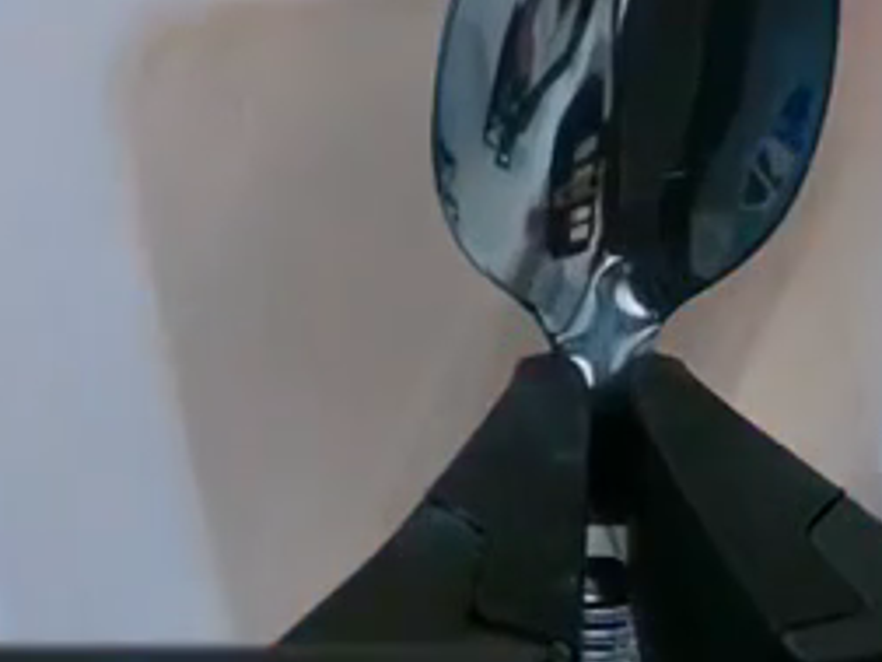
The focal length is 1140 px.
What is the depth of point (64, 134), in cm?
17.6
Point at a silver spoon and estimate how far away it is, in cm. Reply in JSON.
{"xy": [638, 36], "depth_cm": 9.8}
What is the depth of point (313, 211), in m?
0.18
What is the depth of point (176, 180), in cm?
17.7
